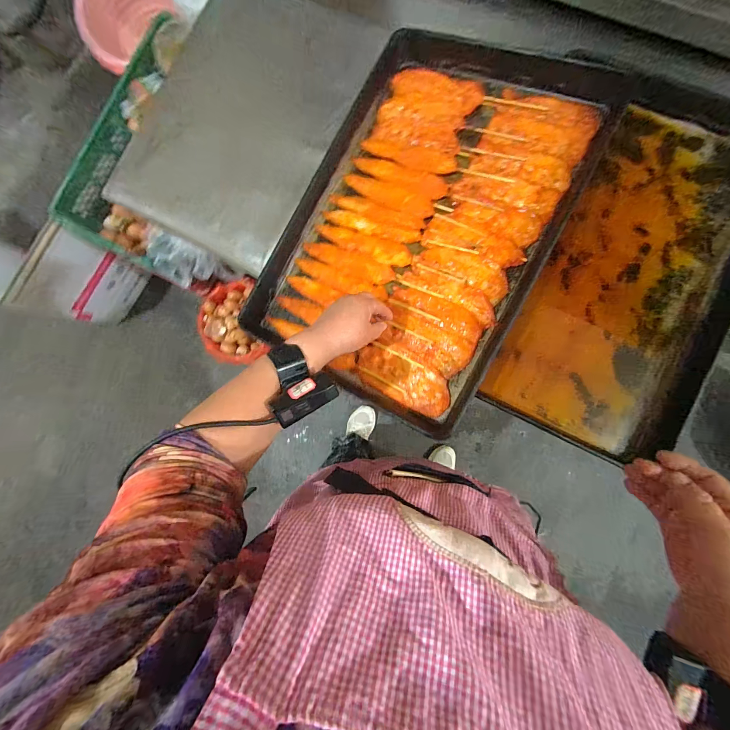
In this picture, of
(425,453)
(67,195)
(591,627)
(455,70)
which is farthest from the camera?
(425,453)

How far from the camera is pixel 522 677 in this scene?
0.578ft

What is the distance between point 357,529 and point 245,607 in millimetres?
89

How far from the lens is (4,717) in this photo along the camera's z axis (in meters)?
0.13

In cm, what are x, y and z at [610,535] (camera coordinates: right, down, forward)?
(90.8, 63.2, 118.7)

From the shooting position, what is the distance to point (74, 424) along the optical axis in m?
1.50

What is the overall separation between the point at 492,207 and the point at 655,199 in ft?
0.96

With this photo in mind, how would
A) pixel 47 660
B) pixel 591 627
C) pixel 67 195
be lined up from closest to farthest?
pixel 47 660 → pixel 591 627 → pixel 67 195

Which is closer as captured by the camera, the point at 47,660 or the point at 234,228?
the point at 47,660

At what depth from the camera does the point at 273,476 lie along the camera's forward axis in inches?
50.06

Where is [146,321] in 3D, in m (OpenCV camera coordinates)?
(-0.981, -0.195, 1.445)

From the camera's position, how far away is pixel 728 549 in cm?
27.1

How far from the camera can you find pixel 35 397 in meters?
1.50

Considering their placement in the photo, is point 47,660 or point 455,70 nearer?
point 47,660

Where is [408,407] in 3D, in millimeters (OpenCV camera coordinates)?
(68, 67, 503)

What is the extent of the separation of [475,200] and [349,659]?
0.58 meters

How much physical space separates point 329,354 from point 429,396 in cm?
18.7

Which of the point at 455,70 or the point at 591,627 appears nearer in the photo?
the point at 591,627

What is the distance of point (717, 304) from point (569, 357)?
22.7cm

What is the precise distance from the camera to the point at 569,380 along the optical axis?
54.0 centimetres

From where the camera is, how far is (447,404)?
48.9 centimetres

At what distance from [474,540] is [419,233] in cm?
45.7

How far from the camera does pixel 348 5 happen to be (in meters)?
0.67
